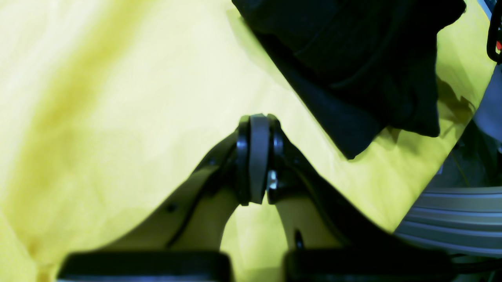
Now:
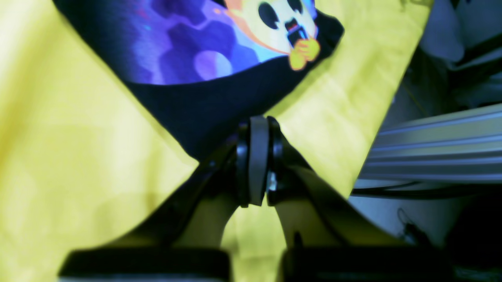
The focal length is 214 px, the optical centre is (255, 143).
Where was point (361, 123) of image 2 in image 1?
[409, 177]
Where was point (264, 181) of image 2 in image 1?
on the gripper
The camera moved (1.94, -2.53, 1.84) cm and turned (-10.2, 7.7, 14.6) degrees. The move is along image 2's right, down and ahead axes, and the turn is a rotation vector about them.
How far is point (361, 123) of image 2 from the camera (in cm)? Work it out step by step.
Match in image 1: (409, 177)
Lens distortion: small
Without the rotation = (409, 177) rotated by (10.2, -7.7, -14.6) degrees = (368, 105)
Shift in y = 105 − 123 = -18 px
Pixels from centre = 105 − 143 = -38 px
Depth = (focal length × move down − pixels from centre × move ahead) / shift = (214 × (-2.53) − (-38) × 1.84) / (-18) = (-541.42 − (-69.92)) / (-18) = -471.5 / (-18) = 26.2 cm
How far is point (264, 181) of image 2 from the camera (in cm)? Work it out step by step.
Match in image 1: it moves with the camera, so can't triangulate
Depth by eye ≈ 10.1 cm
